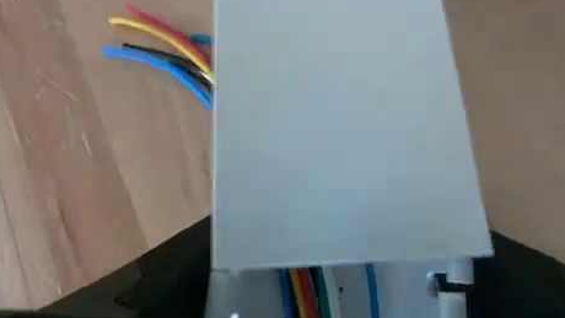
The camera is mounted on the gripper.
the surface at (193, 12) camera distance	15.7 centimetres
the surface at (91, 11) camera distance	16.1 centimetres
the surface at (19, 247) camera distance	13.3 centimetres
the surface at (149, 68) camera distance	15.1 centimetres
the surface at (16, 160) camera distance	14.3 centimetres
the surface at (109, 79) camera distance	15.1 centimetres
